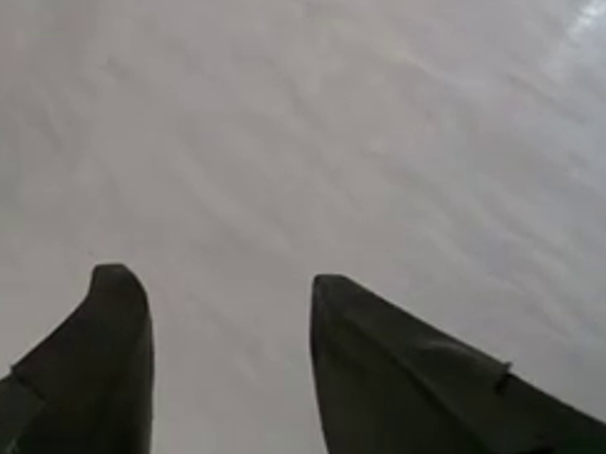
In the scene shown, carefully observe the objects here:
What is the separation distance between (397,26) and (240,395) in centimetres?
10.0

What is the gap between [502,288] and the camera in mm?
183

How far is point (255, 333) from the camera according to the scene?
0.682 ft

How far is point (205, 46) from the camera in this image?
0.724 ft

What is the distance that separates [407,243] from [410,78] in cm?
3.9

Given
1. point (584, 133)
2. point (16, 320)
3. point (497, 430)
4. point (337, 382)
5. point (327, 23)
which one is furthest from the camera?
point (16, 320)

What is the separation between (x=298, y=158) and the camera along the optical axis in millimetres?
207

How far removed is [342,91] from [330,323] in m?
0.12

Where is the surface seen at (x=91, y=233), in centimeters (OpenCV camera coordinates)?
(-6.3, 0.2, 23.2)

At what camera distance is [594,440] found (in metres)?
0.07

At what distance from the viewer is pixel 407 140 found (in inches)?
7.66

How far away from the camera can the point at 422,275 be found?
0.625 feet

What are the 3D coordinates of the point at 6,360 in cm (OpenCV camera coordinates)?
(-9.2, 4.2, 24.1)

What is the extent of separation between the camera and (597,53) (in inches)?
6.98

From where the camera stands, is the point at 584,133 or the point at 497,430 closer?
the point at 497,430

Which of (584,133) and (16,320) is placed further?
(16,320)

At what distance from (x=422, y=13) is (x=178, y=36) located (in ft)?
0.23

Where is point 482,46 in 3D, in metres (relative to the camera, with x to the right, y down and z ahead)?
(0.040, -0.041, 0.188)

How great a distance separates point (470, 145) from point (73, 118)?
0.12 metres

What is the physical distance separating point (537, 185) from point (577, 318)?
2.8 centimetres

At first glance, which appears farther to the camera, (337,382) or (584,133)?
(584,133)

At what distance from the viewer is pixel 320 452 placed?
0.20 meters

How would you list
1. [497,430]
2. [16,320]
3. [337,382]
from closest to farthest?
1. [497,430]
2. [337,382]
3. [16,320]
